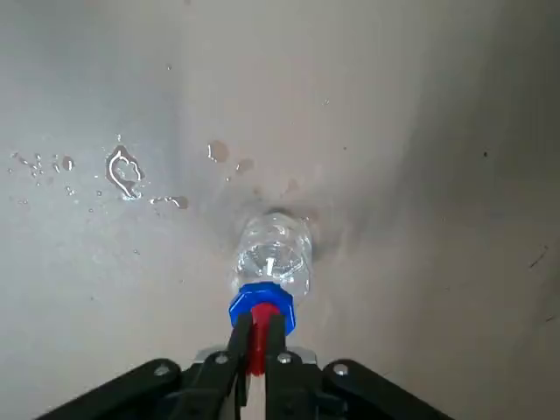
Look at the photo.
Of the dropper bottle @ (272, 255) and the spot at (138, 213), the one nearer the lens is the dropper bottle @ (272, 255).
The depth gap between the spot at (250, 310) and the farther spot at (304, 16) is 5.8 centimeters.
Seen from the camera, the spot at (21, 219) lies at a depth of 29.1 centimeters.
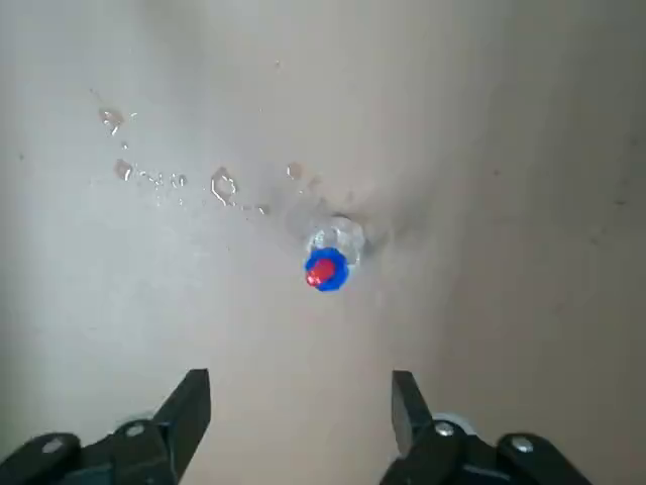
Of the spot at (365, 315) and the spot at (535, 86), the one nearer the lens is the spot at (535, 86).
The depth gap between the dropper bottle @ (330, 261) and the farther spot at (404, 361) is 12.6 centimeters.
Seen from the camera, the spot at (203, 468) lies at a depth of 51.2 centimeters.
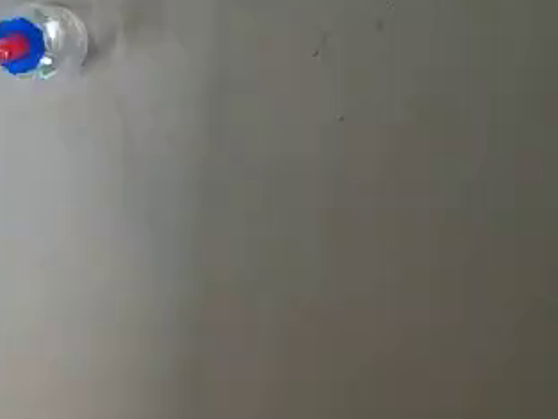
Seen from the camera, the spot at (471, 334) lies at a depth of 61.6 centimeters.
